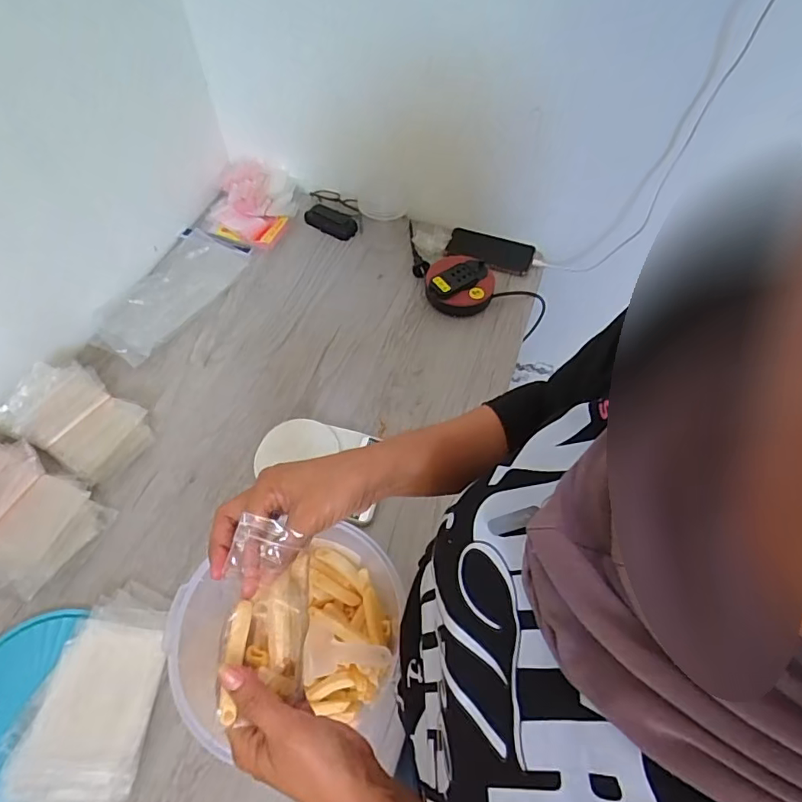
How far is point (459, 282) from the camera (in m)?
0.871
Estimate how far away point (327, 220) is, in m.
1.000
